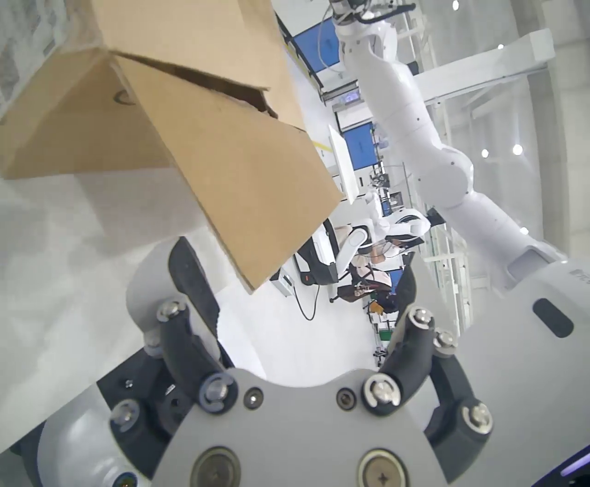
What's the depth to the spot at pixel (84, 242)? -> I'd estimate 18.6 cm.
what depth is the spot at pixel (238, 378) at -> It's about 6.0 cm away.
Would you say the spot at pixel (286, 283) is behind the spot at pixel (387, 54), depth-wise, from the camera's view? Write 1 for yes and 0 for no. -> 1
Depth estimate for the spot at pixel (377, 18), please. -> Estimated at 33.6 cm.
Pick the farther one: the spot at pixel (460, 113) or the spot at pixel (99, 55). -> the spot at pixel (460, 113)
Roughly how far is the spot at pixel (238, 378) from the spot at pixel (377, 18) in the actual scene? -> About 51.3 cm, straight-line.
How far apart, point to point, are the spot at pixel (387, 54) and the spot at pixel (84, 242)? -> approx 54.0 cm
